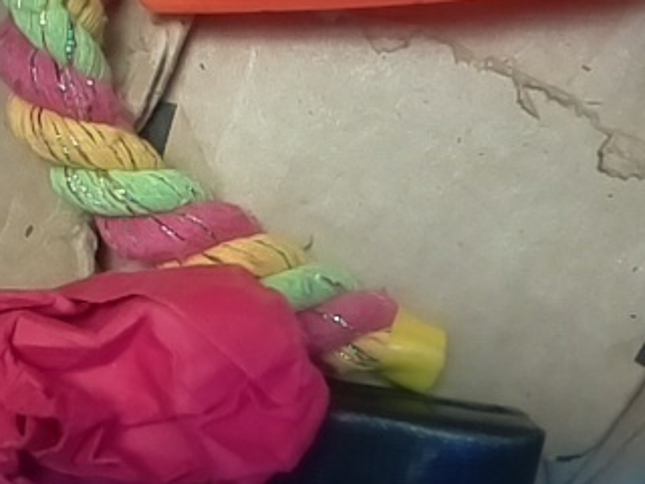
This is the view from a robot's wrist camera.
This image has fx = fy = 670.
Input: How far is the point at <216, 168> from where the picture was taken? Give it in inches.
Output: 4.9 in
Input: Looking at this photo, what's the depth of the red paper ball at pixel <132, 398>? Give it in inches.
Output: 3.4 in
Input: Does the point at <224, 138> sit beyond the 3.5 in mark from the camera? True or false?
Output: True
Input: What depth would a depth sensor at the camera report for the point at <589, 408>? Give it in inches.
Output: 4.7 in
